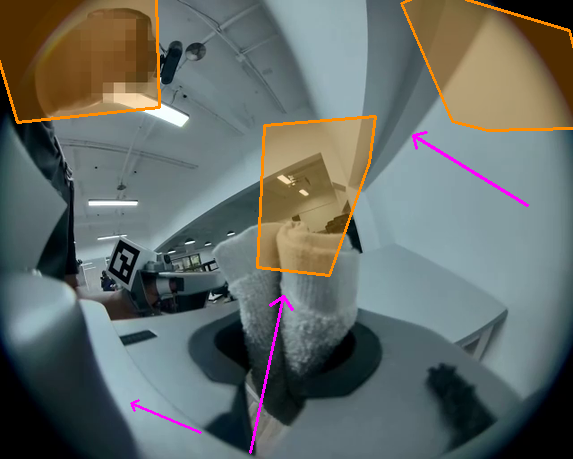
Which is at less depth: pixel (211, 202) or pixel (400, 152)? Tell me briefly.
Pixel (400, 152) is closest.
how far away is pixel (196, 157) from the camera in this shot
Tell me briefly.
The camera is 2.60 m from pixel (196, 157).
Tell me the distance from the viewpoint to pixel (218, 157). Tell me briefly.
2.57 m, roughly.
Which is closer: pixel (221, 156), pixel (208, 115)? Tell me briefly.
pixel (208, 115)
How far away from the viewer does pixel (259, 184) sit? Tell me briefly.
I'd estimate 2.38 m.
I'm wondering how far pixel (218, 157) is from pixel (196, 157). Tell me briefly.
About 0.64 m.
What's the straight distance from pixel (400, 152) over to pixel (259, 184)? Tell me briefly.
roughly 2.22 m
